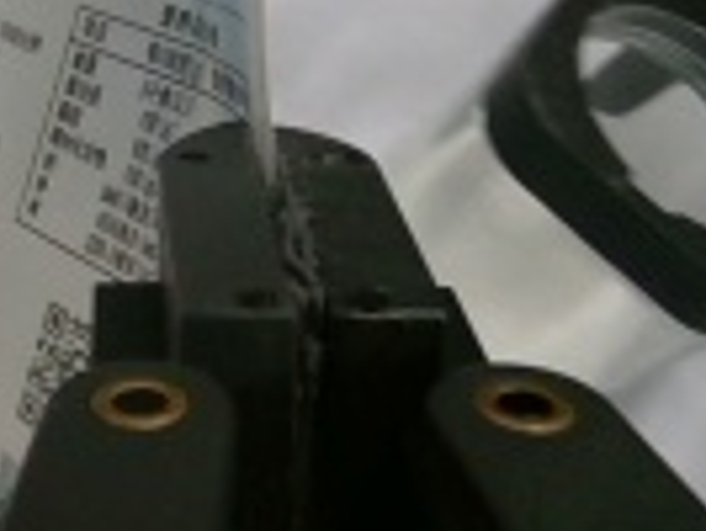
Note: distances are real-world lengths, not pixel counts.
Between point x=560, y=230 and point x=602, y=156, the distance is 2 centimeters.
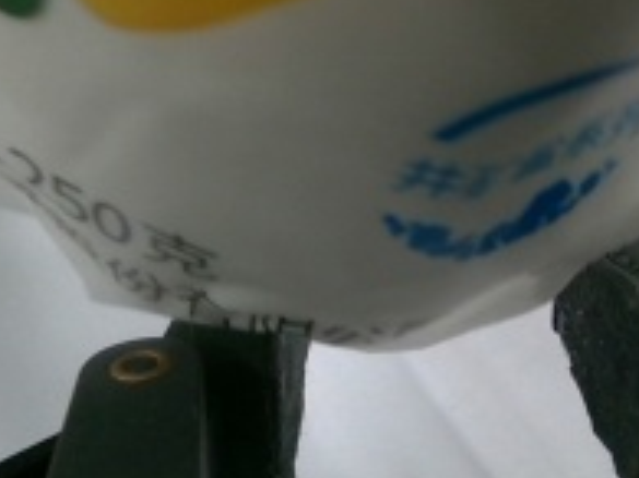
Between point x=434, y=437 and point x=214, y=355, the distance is 9 centimeters.
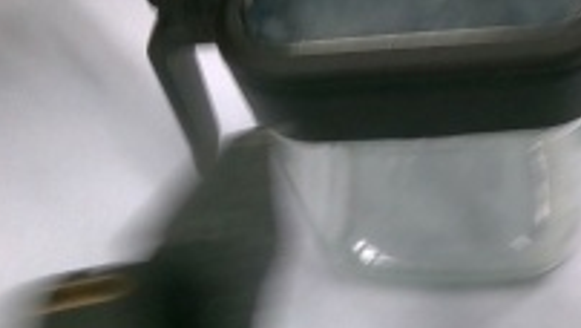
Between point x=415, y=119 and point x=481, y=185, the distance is 8 centimeters.
